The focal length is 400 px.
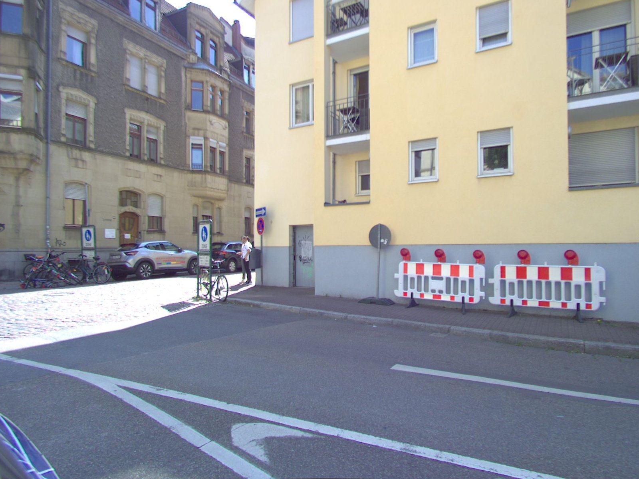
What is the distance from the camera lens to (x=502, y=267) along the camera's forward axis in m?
8.07

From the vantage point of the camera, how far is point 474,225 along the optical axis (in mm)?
8805

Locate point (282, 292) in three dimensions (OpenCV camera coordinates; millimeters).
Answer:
(-1115, 1547, 12011)

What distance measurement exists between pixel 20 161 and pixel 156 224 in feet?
29.2

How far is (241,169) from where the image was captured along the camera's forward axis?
1061 inches

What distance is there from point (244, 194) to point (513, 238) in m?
21.1

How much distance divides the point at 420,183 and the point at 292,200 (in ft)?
15.8

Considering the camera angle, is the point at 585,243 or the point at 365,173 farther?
the point at 365,173

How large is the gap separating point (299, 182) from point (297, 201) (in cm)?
60

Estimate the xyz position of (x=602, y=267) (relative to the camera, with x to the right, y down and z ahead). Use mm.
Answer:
(5311, 503, 7345)

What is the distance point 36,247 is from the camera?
16.0m

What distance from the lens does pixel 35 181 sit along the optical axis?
16030 millimetres

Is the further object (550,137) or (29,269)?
(29,269)

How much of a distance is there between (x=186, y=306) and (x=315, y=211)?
15.7 ft

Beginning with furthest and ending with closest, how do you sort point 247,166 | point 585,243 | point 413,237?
point 247,166 → point 413,237 → point 585,243

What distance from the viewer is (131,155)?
21.7 metres

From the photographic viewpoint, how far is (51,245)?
54.3 ft

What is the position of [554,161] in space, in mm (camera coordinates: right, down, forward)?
(4814, -1564, 8025)

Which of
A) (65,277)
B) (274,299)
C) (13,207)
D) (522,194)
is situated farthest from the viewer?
(13,207)

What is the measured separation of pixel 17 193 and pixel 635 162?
1963 centimetres

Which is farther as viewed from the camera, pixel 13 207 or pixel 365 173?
pixel 13 207

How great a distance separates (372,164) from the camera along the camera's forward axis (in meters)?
10.1

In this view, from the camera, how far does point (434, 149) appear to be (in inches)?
366
